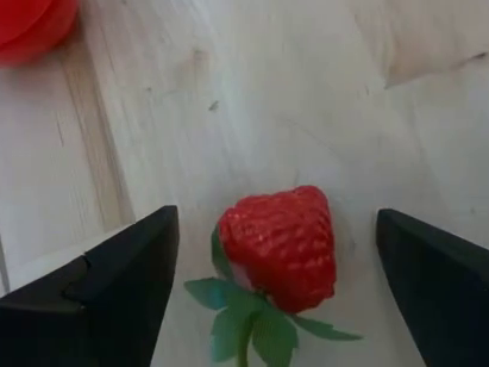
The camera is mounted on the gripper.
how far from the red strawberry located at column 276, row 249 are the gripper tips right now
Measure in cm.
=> I estimate 2.4 cm.
